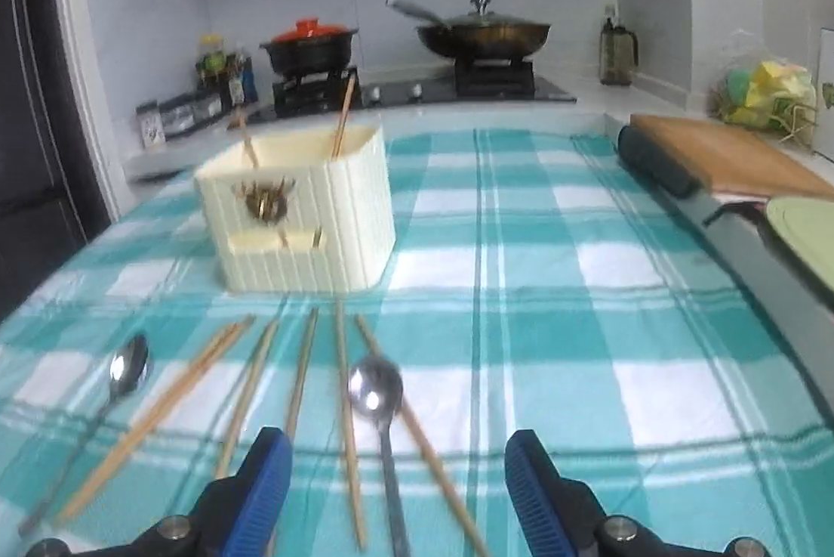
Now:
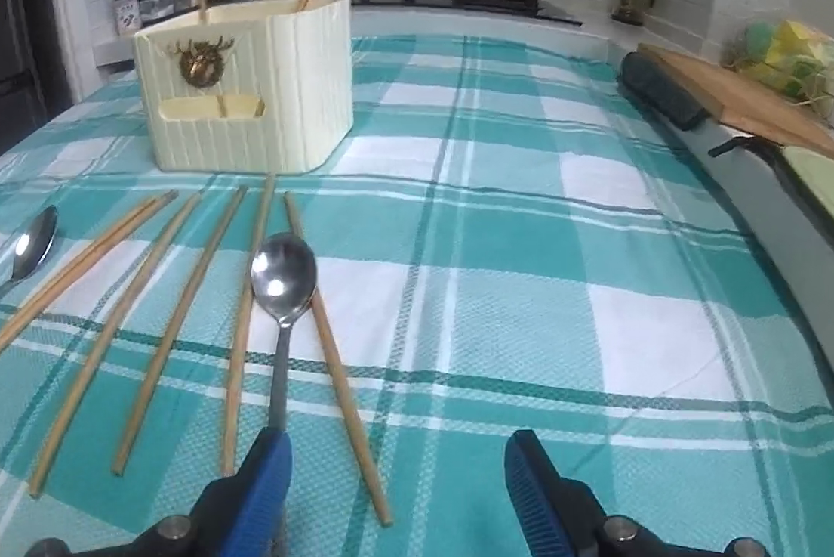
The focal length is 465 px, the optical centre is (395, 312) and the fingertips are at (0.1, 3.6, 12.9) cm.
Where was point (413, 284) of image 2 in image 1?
[477, 384]
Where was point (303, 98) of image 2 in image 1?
[359, 229]
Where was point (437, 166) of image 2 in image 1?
[477, 274]
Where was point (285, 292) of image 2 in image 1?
[380, 403]
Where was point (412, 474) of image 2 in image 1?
[502, 527]
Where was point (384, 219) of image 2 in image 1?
[443, 330]
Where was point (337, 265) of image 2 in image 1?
[414, 375]
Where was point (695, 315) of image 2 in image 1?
[702, 371]
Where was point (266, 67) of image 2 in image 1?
[327, 206]
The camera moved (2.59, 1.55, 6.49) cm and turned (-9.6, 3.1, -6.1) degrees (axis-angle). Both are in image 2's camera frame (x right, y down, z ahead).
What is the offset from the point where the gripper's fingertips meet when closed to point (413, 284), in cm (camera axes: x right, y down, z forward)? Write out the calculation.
Match in image 1: (477, 384)
Lens distortion: small
Without the rotation = (477, 384) rotated by (9.6, -3.1, 6.1) degrees = (447, 312)
Disparity in x = 447 - 413 = 34 px
Pixels from centre = 447 - 395 = 52 px
Depth = (focal length * move right - pixels from centre * move ahead) / disparity = (465 * 2.59 - 52 * 6.49) / 34 = (1204.35 - 337.48) / 34 = 866.87 / 34 = 25.5 cm
Right of the camera = (x - centre x) * depth / focal length = (413 - 395) * 25.5 / 465 = 1.0 cm
Down from the camera = (y - centre y) * depth / focal length = (284 - 312) * 25.5 / 465 = -1.5 cm
Offset = (right, down, depth) - fingertips = (1.0, -1.5, 25.5) - (0.1, 3.6, 12.9) = (0.9, -5.1, 12.6) cm
Between the fingers? no
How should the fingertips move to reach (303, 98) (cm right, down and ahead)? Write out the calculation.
Match in image 1: (359, 229)
Lens distortion: too large to triangulate
Estimated depth ~ 30.0 cm
Right of the camera ~ -6.5 cm
Down from the camera ~ -15.1 cm
Offset = (right, down, depth) - fingertips = (-6.5, -15.1, 30.0) - (0.1, 3.6, 12.9) = (-6.6, -18.7, 17.1) cm
Between the fingers? no
